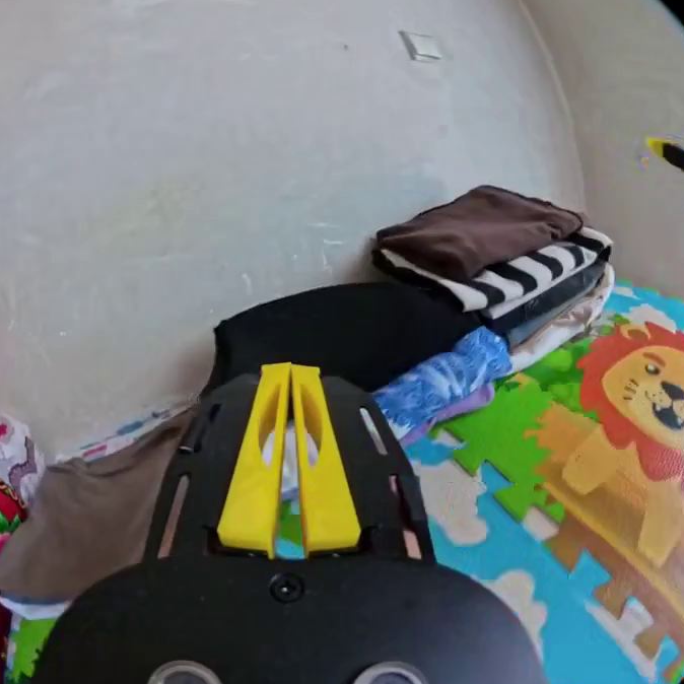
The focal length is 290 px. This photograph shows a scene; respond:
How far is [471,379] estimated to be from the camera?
0.994 feet

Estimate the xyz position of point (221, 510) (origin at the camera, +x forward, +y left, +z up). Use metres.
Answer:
(0.058, 0.029, -0.042)

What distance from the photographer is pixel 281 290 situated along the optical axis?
1.822 feet

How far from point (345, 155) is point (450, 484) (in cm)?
59.4

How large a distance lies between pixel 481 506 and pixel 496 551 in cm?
5.0

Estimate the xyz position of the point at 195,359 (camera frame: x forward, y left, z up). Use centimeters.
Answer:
(51.3, 28.7, -3.2)

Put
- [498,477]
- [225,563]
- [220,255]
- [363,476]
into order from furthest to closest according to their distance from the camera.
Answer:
1. [220,255]
2. [498,477]
3. [363,476]
4. [225,563]

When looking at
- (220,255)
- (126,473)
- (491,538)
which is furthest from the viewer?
(220,255)

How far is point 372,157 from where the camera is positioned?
1.812ft

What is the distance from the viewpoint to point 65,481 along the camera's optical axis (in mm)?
313

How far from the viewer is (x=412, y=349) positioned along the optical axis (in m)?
0.314

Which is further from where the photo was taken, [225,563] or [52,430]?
[52,430]

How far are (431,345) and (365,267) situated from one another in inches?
13.91

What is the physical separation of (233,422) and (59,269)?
545 mm

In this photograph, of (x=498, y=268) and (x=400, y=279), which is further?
(x=400, y=279)

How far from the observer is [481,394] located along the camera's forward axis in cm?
34.1

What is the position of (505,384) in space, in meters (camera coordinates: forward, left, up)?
(0.383, -0.240, -0.056)

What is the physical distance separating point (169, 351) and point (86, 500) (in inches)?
12.30

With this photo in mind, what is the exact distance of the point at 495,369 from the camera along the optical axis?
0.312 metres

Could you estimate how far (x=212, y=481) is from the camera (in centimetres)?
6.5

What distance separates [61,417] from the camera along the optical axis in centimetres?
39.4

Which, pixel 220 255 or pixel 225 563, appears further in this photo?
pixel 220 255

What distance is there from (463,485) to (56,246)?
70.2 cm
